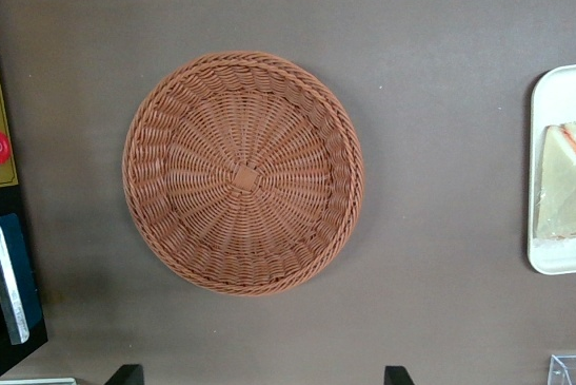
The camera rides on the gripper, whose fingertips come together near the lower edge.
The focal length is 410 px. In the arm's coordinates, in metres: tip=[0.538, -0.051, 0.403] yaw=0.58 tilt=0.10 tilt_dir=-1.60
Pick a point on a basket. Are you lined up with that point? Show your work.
Basket: at (242, 167)
Spot straight below the gripper: (303, 208)
Gap right in the picture ≈ -0.078 m
Gap up in the picture ≈ 0.055 m
Picture right, in the arm's axes = (cos(yaw), sin(yaw)) = (cos(0.58), sin(0.58)) = (0.836, 0.548)
Picture up, in the arm's axes = (-sin(yaw), cos(yaw)) = (-0.548, 0.836)
Move = gap right * picture right + gap up * picture up = -0.078 * (0.836, 0.548) + 0.055 * (-0.548, 0.836) = (-0.095, 0.003) m
New position = tip + move = (0.538, -0.051) + (-0.095, 0.003) = (0.443, -0.048) m
Distance to move = sqrt((-0.095)^2 + 0.003^2) = 0.095 m
Lined up (within 0.02 m)? 0.095 >= 0.02, so no
